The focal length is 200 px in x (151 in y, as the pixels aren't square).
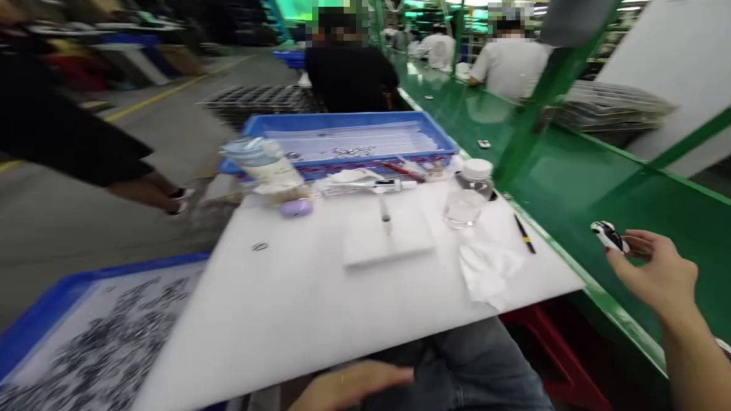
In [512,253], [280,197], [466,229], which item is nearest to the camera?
[512,253]

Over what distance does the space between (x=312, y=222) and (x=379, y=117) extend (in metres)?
0.60

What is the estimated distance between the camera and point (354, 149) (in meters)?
0.68

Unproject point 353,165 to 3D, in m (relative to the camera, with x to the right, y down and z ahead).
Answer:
(-0.024, -0.132, 0.528)

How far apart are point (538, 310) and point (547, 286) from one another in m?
0.31

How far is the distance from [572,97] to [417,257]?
3.430 ft

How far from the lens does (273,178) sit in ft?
1.49

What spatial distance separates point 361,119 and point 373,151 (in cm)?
22.6

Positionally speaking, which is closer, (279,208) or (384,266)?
(384,266)

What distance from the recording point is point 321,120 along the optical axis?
2.560 ft

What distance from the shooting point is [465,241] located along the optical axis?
1.062 feet

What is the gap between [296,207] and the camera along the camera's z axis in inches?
18.89

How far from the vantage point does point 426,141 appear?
0.67 m

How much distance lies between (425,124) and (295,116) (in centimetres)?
43.9

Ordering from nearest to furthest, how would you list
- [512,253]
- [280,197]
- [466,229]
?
[512,253], [466,229], [280,197]

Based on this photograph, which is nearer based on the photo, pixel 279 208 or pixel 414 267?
pixel 414 267

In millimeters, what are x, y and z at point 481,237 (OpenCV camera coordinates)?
(213, 81, 323)

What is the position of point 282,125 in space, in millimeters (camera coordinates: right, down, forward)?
(-252, -351, 786)

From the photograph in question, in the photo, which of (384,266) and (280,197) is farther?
(280,197)

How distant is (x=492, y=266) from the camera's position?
27.5 cm

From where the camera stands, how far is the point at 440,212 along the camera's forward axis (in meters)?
0.38

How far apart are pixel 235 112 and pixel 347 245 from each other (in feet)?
4.21

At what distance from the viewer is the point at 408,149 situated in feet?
2.08
